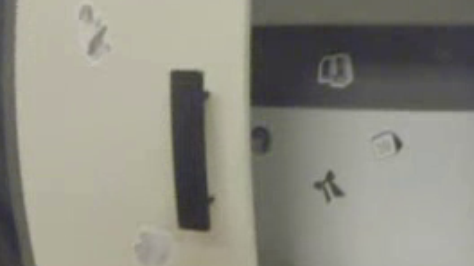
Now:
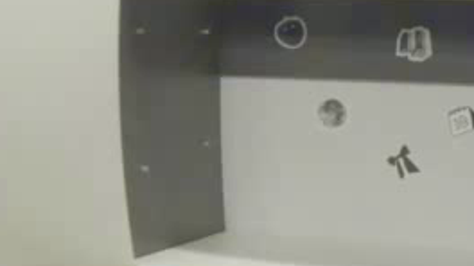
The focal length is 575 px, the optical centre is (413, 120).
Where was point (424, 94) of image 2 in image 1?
[348, 119]
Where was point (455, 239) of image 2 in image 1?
[383, 261]
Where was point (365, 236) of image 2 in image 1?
[295, 258]
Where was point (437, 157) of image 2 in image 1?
[361, 181]
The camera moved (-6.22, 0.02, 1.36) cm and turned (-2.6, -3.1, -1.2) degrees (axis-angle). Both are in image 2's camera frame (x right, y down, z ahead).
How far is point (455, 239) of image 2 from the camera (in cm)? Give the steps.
Same point in image 1: (383, 261)
Lens distortion: too large to triangulate
Depth by eye ≈ 78.7 cm
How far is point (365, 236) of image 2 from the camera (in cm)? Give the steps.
Same point in image 1: (295, 258)
Lens distortion: too large to triangulate
Depth by eye ≈ 79.9 cm
